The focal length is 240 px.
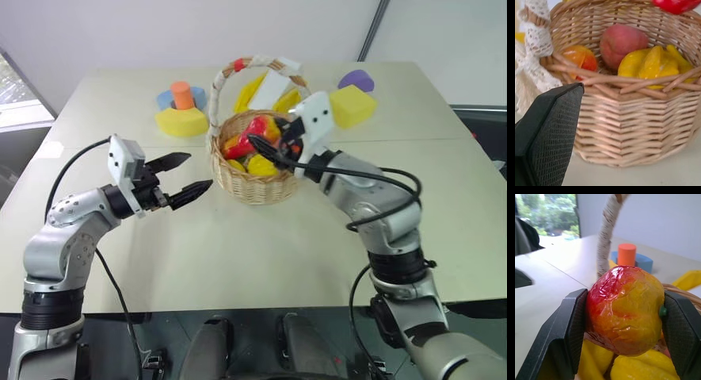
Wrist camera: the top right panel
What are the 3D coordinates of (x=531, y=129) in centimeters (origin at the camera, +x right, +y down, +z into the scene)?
(-2.1, 1.0, 6.9)

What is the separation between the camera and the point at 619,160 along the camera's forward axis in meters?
0.23

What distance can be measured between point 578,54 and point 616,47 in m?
0.06

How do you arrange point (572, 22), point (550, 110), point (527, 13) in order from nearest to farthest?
1. point (550, 110)
2. point (527, 13)
3. point (572, 22)

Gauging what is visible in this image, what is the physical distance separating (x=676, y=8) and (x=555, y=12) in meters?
0.16

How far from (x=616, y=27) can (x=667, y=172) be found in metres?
0.20

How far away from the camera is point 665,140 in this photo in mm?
217

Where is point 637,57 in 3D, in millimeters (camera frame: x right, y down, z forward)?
(36, -44, 286)

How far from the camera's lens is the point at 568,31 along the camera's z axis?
30.5cm

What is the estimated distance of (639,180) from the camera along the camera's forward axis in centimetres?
22.0

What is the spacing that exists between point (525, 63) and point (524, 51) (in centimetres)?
1.2

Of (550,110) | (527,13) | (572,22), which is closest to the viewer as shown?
(550,110)

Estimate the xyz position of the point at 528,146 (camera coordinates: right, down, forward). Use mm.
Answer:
(-20, 13, 64)

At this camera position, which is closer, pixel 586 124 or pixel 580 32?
pixel 586 124

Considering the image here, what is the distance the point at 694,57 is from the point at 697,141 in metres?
0.11

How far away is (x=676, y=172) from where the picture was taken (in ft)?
0.73

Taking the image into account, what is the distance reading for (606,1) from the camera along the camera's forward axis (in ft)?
1.02

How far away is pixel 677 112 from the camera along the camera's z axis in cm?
19.7

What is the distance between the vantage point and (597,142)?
216 millimetres

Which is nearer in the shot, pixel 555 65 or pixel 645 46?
pixel 555 65

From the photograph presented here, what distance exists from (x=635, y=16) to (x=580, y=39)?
85 mm

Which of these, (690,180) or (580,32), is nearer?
(690,180)

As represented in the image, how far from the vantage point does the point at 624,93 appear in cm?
17.4
